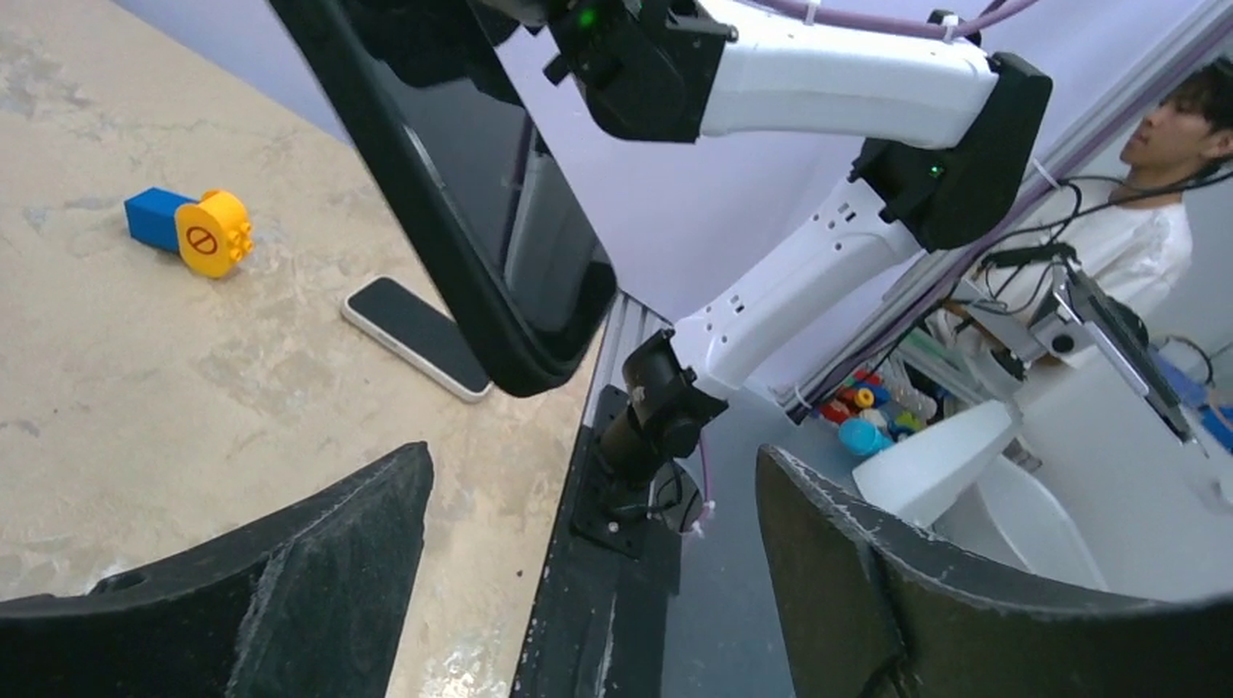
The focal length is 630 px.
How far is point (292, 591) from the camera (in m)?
0.085
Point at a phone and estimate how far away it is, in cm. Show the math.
Location: (387, 311)
Edges: (358, 291), (491, 384)
Span in the image = sqrt((491 - 358)^2 + (384 - 291)^2) = 162 px
Actual span ≈ 14.8 cm
Distance from the camera = focal length * actual span / span in the image = 630 * 14.8 / 162 = 57.6 cm
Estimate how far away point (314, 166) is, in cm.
67.6
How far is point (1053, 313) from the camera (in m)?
0.756
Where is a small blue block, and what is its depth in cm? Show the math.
Location: (151, 207)
Edges: (146, 243), (162, 189)
Span in the image = sqrt((162 - 146)^2 + (243 - 189)^2) = 56 px
Actual span ≈ 4.4 cm
Distance from the camera = focal length * actual span / span in the image = 630 * 4.4 / 56 = 49.5 cm
